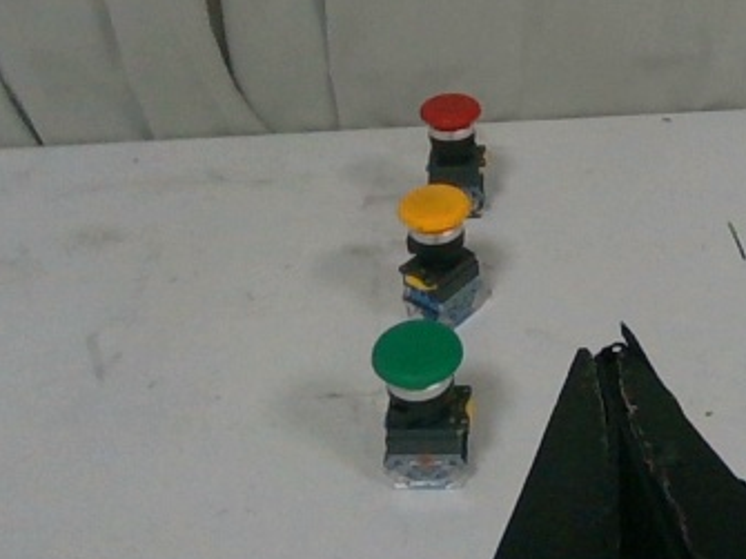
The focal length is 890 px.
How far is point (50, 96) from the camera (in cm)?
64.2
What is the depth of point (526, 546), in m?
0.069
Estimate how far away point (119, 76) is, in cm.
63.4
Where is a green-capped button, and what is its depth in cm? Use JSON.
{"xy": [419, 350], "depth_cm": 36.8}
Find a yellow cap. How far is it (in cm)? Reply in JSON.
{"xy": [435, 210], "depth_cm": 45.7}
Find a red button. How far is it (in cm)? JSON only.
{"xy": [448, 112], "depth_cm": 54.8}
